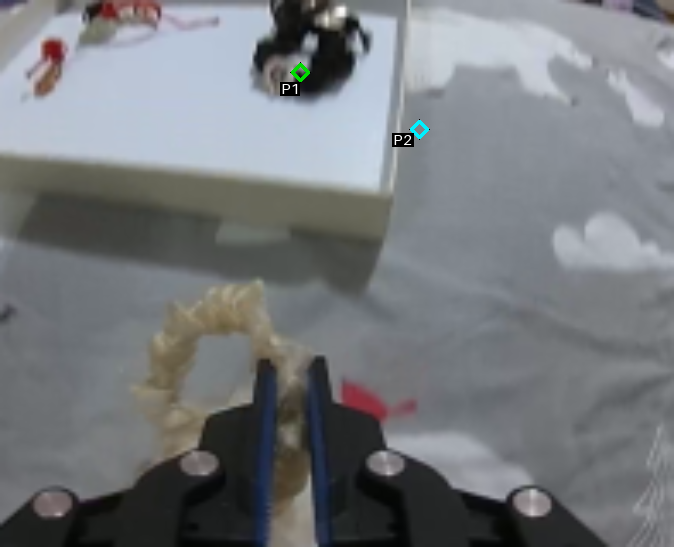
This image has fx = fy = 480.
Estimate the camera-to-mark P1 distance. 27 centimetres
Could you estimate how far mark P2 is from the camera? 26 centimetres
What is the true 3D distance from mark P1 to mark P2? 8 centimetres
